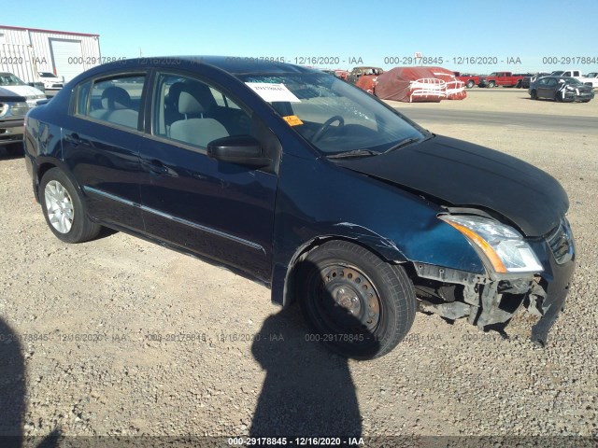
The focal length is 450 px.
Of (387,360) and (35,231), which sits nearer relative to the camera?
(387,360)

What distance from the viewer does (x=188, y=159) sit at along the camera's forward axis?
3.07 meters

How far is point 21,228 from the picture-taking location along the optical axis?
15.5 feet

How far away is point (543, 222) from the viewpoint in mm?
2545

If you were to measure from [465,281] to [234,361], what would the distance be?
57.1 inches

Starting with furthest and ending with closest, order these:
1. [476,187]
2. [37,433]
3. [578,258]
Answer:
[578,258], [476,187], [37,433]

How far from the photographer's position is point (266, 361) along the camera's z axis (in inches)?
109

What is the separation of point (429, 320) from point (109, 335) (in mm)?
2218

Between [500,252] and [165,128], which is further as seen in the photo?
[165,128]

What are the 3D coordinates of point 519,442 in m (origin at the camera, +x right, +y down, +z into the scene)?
(1.09, 1.08, 2.21)

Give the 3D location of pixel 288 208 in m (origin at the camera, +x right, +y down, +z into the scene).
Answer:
(-0.06, -0.09, 2.70)

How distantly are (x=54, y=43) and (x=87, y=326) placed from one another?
139ft

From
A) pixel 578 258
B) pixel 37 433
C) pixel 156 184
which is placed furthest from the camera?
pixel 578 258

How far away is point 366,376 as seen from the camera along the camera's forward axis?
267 centimetres

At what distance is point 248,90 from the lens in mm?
2967

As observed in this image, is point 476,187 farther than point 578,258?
No

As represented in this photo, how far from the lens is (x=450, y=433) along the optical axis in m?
2.27

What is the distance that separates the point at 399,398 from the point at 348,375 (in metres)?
0.33

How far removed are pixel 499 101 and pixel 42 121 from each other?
93.9 feet

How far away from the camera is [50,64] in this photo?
3681 centimetres

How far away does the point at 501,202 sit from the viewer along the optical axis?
2551 millimetres

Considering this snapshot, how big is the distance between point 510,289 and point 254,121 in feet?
5.95

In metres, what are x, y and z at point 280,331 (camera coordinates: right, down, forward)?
(-0.12, 0.74, 3.07)
